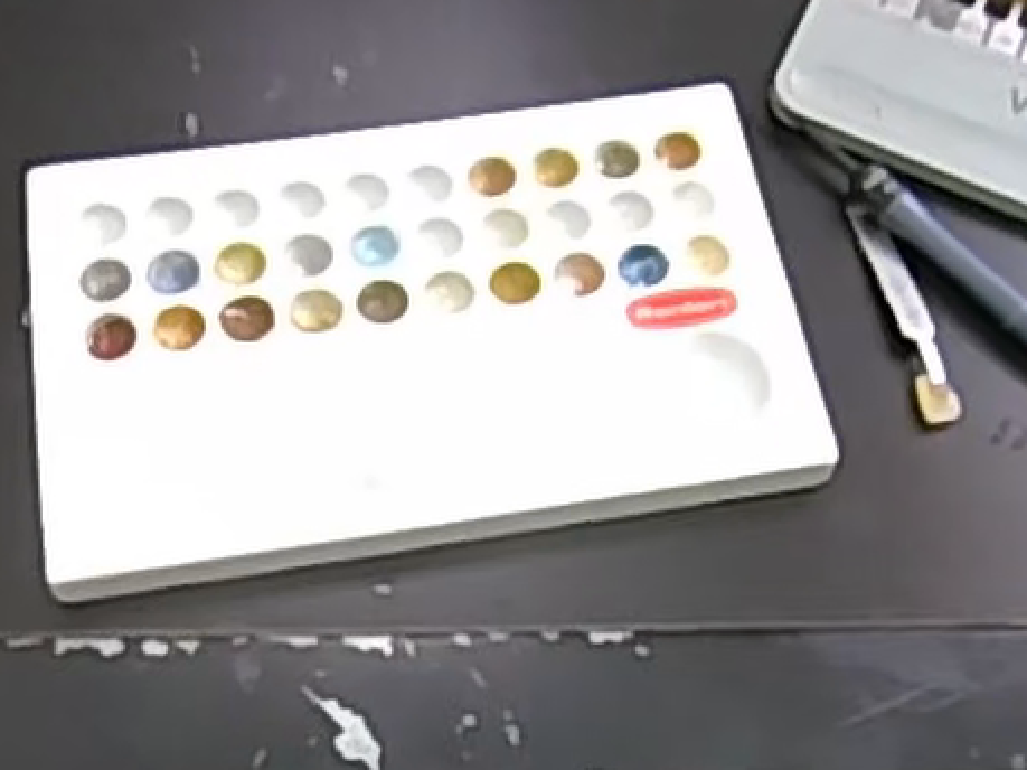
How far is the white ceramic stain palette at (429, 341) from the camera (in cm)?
33.2
